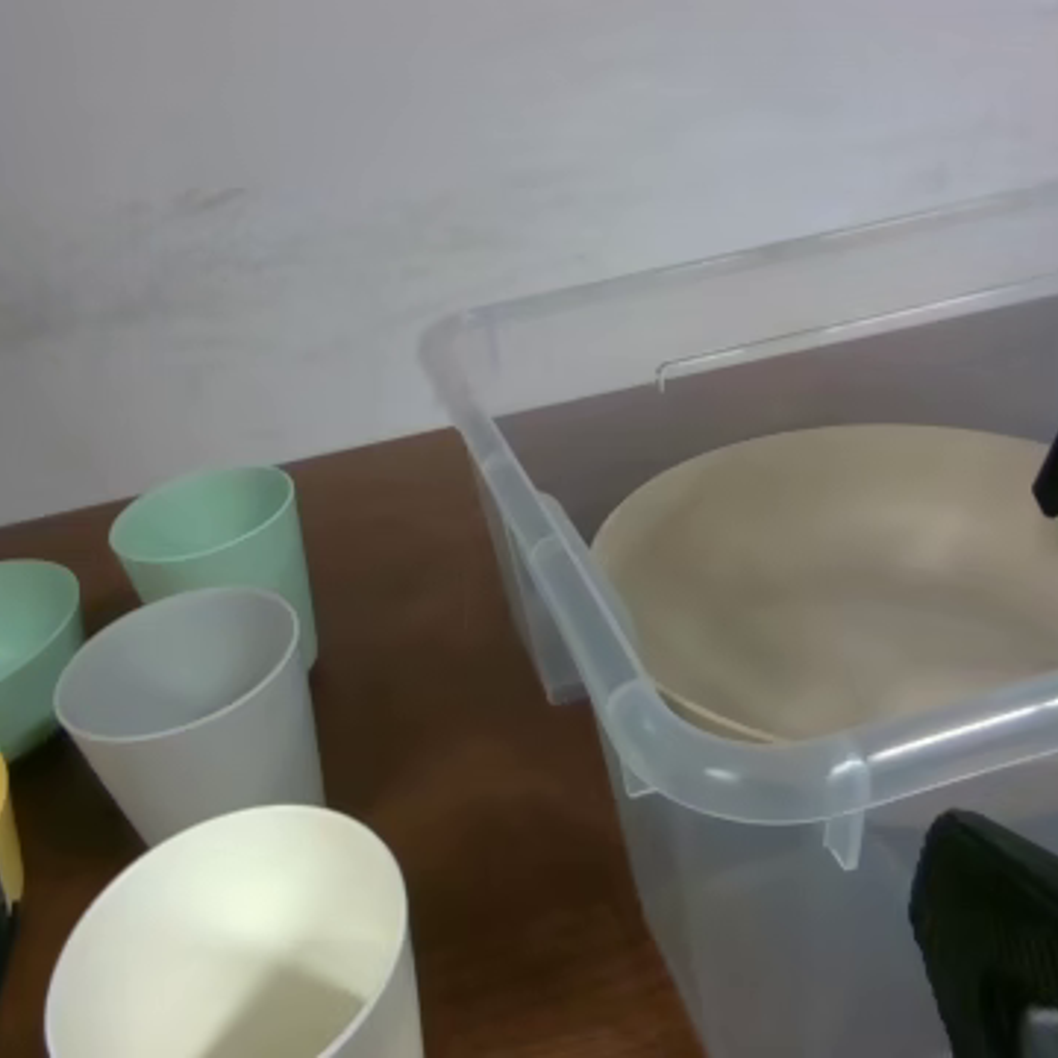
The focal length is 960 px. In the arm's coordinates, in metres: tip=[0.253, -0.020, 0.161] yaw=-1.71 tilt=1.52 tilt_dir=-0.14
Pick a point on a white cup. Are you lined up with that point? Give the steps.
White cup: at (183, 692)
Where the gripper would land, going straight down: below the picture
Offset right in the picture ≈ -0.119 m
Offset up in the picture ≈ 0.196 m
Picture right, in the arm's axes = (cos(yaw), sin(yaw)) = (cos(-1.71), sin(-1.71)) = (-0.139, -0.990)
Picture up, in the arm's axes = (-sin(yaw), cos(yaw)) = (0.990, -0.139)
Move = offset right · picture right + offset up · picture up = -0.119 · (-0.139, -0.990) + 0.196 · (0.990, -0.139) = (0.211, 0.091) m
Target = tip + move = (0.253, -0.020) + (0.211, 0.091) = (0.464, 0.071) m
Length of the move = √(0.211² + 0.091²) = 0.230 m
Lined up (within 0.02 m)? 0.230 ≥ 0.02, so no
